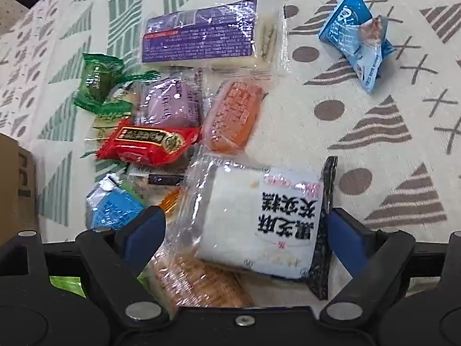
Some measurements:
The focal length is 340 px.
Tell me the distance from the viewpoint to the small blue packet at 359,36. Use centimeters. That's 18.0 centimeters.
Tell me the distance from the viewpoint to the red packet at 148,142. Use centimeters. That's 20.3 centimeters.
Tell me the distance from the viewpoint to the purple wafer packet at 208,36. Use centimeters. That's 23.4 centimeters.
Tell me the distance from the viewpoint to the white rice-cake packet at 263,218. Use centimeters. That's 15.0 centimeters.
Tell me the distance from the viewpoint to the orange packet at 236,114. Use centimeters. That's 20.7 centimeters.
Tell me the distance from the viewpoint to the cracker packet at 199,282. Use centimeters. That's 15.7 centimeters.
